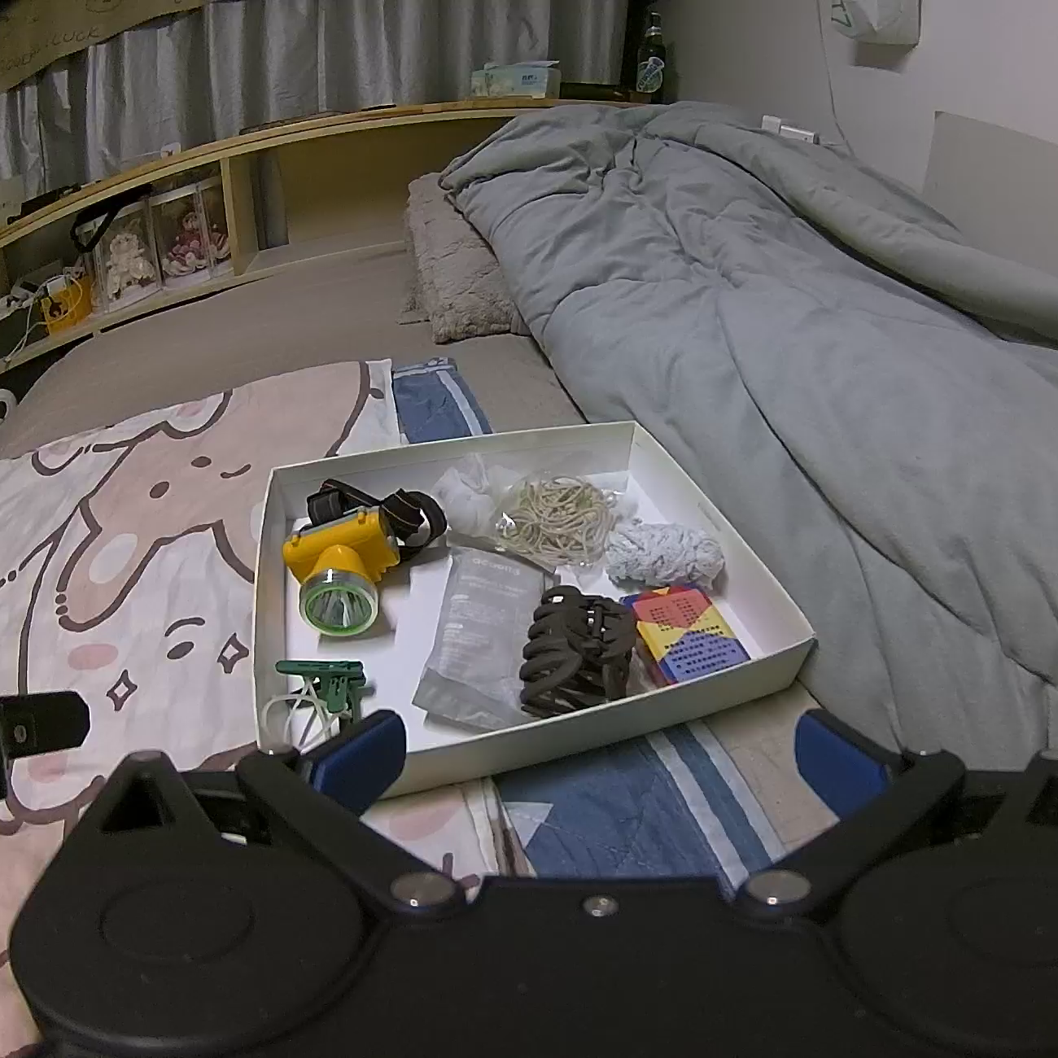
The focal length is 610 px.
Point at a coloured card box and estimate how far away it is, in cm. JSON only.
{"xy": [691, 636], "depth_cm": 37.9}
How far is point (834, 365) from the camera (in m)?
0.401
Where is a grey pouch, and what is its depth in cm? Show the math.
Position in the image: (483, 644)
Edges: (436, 631), (522, 653)
Size in pixels = √((522 - 436)² + (653 - 631)²) = 89 px
True size ≈ 5.3 cm
Depth = focal length · true size / size in pixels = 610 · 5.3 / 89 = 36.3 cm
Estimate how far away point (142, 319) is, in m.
0.850
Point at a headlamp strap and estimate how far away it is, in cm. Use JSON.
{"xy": [406, 509], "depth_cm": 39.5}
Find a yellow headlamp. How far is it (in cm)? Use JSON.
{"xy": [341, 570], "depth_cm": 35.1}
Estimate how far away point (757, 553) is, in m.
0.405
